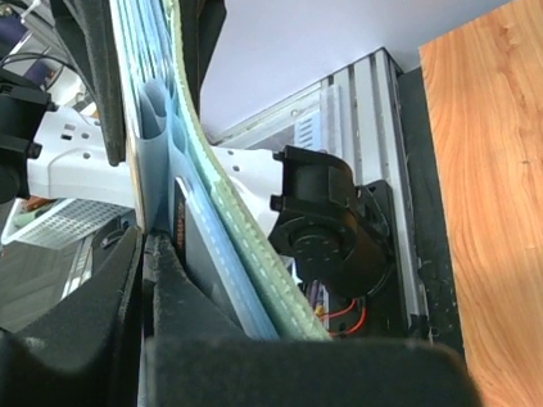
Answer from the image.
In this photo, of the spot at pixel x=108, y=316 and the spot at pixel x=50, y=262, the more distant one is the spot at pixel x=50, y=262.
Along the camera's viewing axis, the spot at pixel x=37, y=394 is 4 centimeters out.
Relative to the camera, the spot at pixel x=95, y=330 sits at a depth of 8 centimeters.
Of the spot at pixel x=511, y=112 and the spot at pixel x=51, y=39, the one nearer the lens is the spot at pixel x=511, y=112.
The depth of the spot at pixel x=501, y=275 is 47 centimeters.
